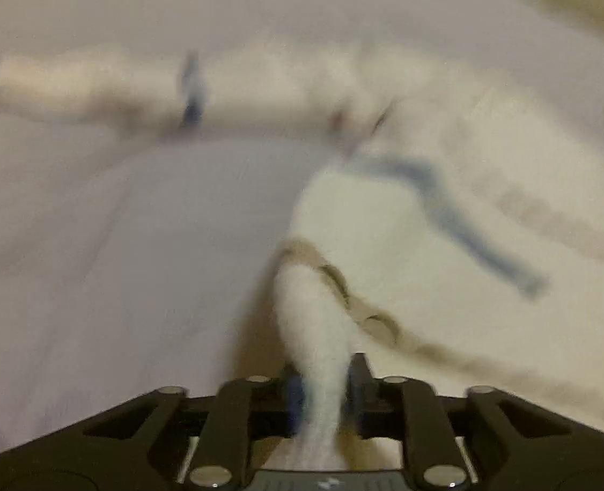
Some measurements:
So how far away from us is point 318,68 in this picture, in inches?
14.6 in
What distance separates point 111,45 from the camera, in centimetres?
32.4 cm
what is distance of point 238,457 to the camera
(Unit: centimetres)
6.7 cm
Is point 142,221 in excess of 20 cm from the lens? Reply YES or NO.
YES
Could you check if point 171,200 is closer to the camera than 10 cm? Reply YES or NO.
NO
